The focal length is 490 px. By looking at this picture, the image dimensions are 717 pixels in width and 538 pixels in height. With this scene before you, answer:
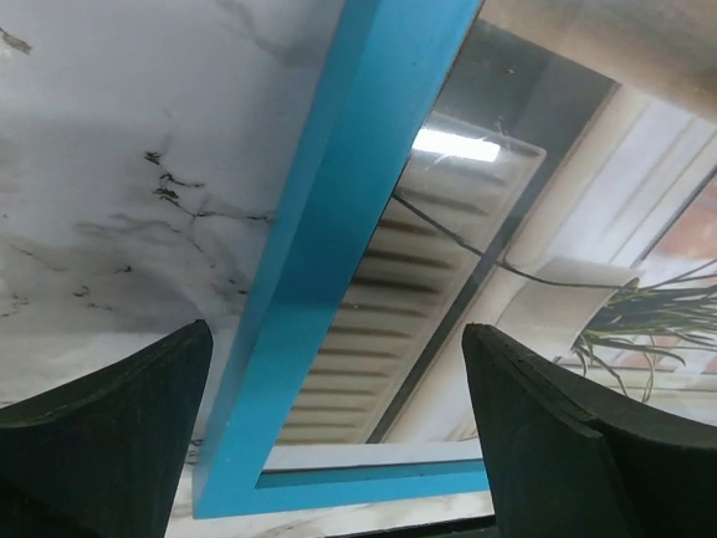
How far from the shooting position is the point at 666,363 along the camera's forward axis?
0.237m

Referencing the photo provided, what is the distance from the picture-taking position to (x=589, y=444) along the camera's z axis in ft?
0.234

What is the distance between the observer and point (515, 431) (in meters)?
0.106

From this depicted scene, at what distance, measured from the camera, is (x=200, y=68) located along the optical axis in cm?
10.7

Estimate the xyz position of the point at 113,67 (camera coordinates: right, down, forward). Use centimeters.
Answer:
(-5.1, -4.2, 10.2)

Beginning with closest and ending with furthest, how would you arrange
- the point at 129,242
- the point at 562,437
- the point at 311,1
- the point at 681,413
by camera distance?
1. the point at 562,437
2. the point at 311,1
3. the point at 129,242
4. the point at 681,413

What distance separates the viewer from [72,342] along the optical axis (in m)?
0.144

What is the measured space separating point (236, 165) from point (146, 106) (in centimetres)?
2.5

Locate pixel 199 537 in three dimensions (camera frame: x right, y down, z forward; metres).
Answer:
(-0.080, 0.135, 0.241)

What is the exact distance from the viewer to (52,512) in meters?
0.073

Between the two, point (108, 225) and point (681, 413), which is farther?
point (681, 413)

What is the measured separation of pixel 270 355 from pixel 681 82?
0.144m

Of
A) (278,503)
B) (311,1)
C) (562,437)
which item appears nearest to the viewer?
(562,437)

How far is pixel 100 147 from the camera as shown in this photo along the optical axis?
0.111 metres

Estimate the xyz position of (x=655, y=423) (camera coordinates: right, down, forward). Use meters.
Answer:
(0.046, 0.024, 0.074)

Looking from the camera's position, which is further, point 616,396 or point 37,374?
point 37,374

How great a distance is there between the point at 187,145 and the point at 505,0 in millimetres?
81

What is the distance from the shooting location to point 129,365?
10.6 centimetres

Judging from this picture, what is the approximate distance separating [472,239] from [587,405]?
3.03 inches

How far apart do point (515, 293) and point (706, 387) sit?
0.579 feet

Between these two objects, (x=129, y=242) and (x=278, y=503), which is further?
(x=278, y=503)

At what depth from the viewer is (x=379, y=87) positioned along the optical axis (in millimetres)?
106
